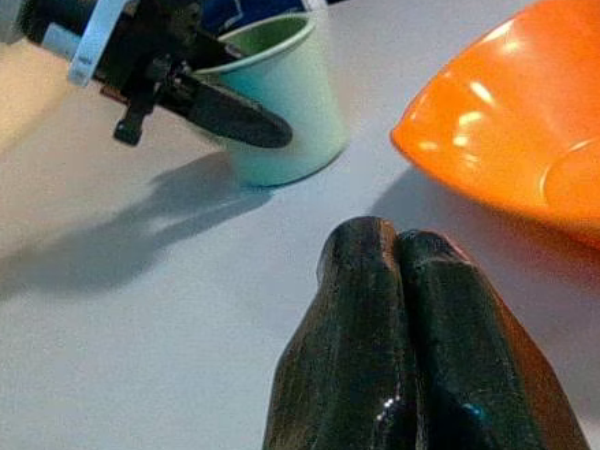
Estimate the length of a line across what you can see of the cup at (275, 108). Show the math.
True span ≈ 10.4 cm
Opposite edges: (248, 26), (299, 178)
Span in pixels = √((299 − 248)² + (178 − 26)²) = 160 px
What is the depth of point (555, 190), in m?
0.257
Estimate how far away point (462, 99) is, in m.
0.259
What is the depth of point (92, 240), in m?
0.353
